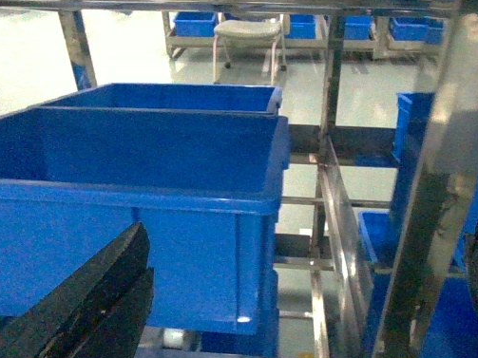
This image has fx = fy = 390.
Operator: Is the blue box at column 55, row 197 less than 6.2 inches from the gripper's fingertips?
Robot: no
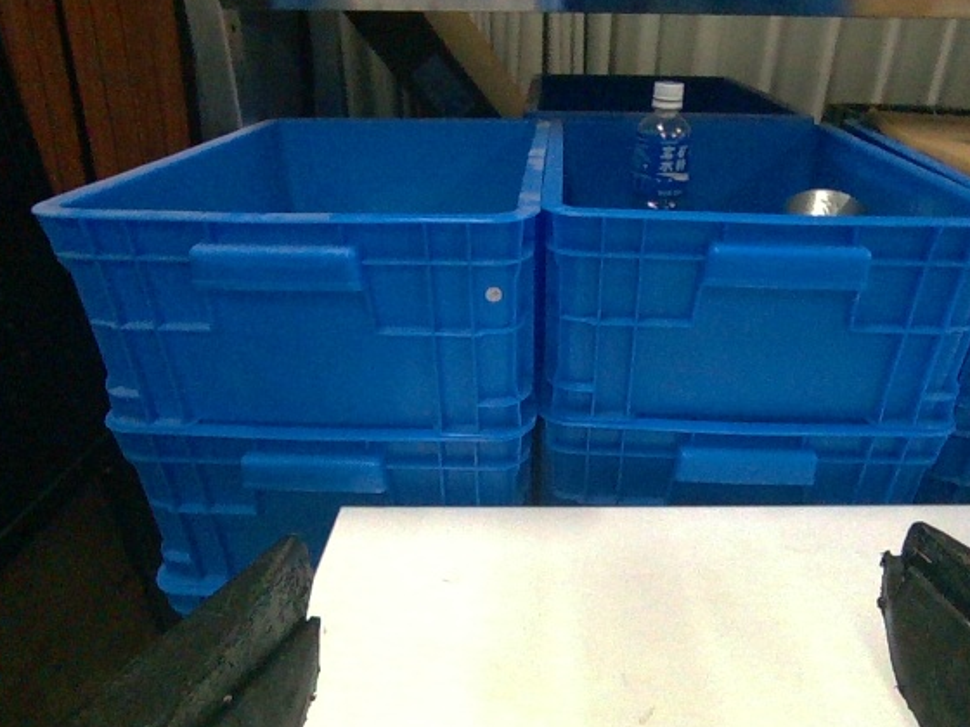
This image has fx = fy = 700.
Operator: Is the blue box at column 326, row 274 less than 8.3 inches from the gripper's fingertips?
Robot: no
